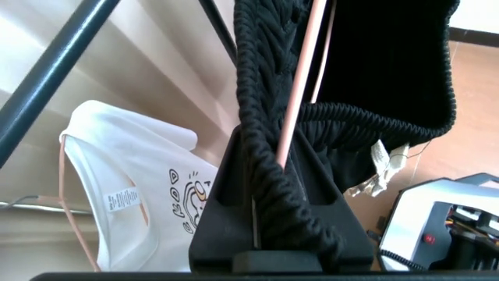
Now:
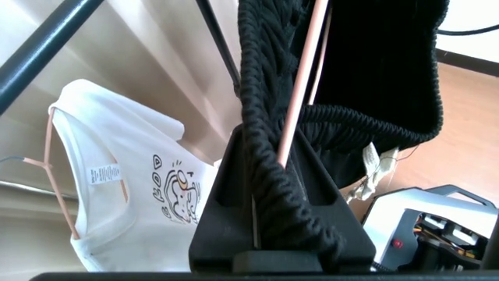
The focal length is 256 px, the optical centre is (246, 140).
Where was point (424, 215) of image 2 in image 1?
[455, 206]
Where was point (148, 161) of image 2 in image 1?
[165, 177]
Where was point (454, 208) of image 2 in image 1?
[488, 197]
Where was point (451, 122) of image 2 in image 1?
[476, 105]
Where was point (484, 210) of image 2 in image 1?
out of view
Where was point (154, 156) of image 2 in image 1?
[170, 170]
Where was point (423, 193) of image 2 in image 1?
[453, 184]
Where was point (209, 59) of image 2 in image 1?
[217, 62]
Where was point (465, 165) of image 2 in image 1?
[495, 150]
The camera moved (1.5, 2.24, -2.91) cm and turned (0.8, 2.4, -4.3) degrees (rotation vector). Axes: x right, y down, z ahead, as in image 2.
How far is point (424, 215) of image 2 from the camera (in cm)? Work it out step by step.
In image 1: (455, 206)
Lens distortion: small
With the camera's turn undone = (455, 206) rotated by (-0.8, -2.4, 4.3) degrees = (433, 222)
Parallax in x = 433 - 424 = 9 px, too small to triangulate
Depth ≈ 96.9 cm
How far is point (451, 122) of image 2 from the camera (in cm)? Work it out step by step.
In image 1: (476, 105)
Lens distortion: small
With the camera's turn undone = (476, 105) rotated by (-0.8, -2.4, 4.3) degrees = (459, 126)
Parallax in x = 459 - 451 = 8 px, too small to triangulate
Depth ≈ 126.0 cm
